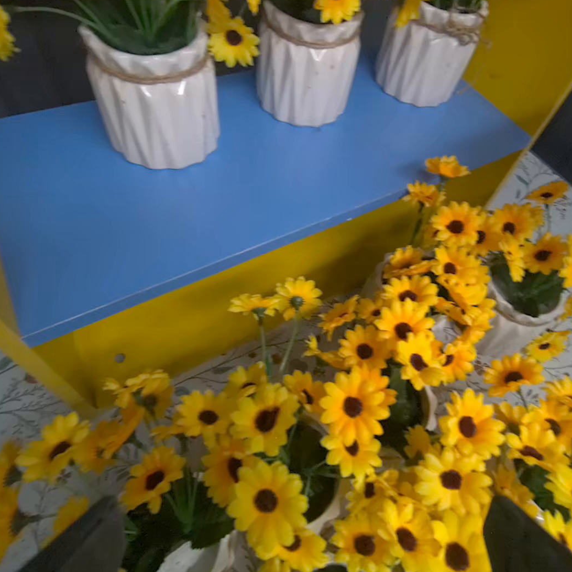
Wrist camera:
Say left or right: where is the white sunflower pot @ <157, 92> relative to the gripper in the picture?
=> Left.
With respect to the image's vertical axis, is the white sunflower pot @ <157, 92> displaced down or up from the blue board @ <109, 232>?
=> Up.
For avoiding the blue board @ <109, 232>, which lateral direction is correct for the gripper?
=> Right.
Would the fingertips move past the blue board @ <109, 232> with the gripper advancing 36 cm? (Y/N)
=> Y.
